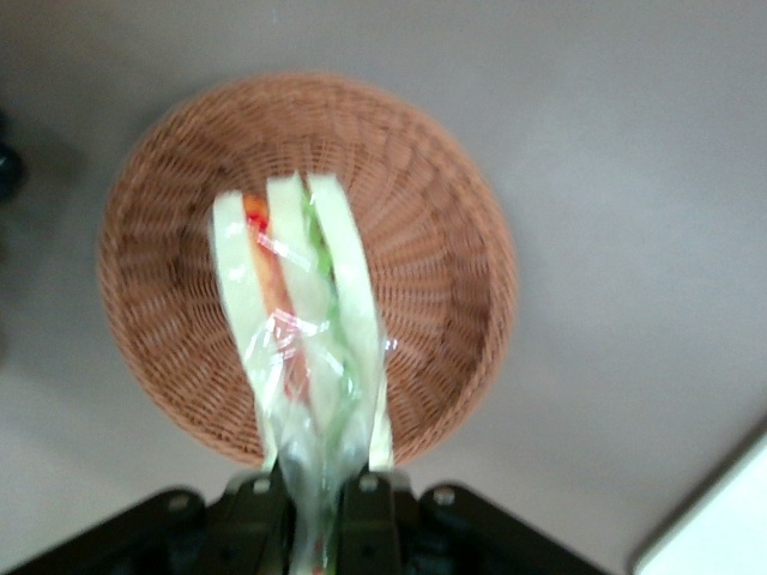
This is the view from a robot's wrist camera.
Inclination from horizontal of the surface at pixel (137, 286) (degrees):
59°
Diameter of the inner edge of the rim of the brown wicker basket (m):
0.268 m
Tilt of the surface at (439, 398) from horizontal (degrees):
61°
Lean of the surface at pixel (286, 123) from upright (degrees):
29°
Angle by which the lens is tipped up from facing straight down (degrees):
17°
